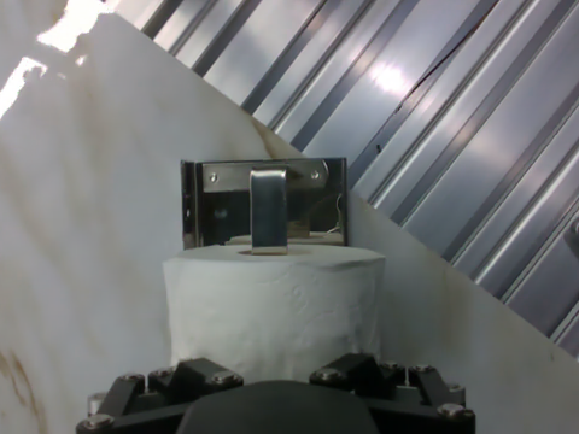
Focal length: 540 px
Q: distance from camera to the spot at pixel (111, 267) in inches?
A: approx. 13.7 inches
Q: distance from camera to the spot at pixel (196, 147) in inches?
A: approx. 13.6 inches
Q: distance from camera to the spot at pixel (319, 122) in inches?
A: approx. 13.6 inches
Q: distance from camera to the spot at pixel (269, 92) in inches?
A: approx. 13.7 inches
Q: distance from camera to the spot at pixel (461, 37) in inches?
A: approx. 13.6 inches
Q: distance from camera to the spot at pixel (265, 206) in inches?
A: approx. 10.2 inches
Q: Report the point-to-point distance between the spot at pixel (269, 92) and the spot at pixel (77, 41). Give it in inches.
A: approx. 4.9 inches
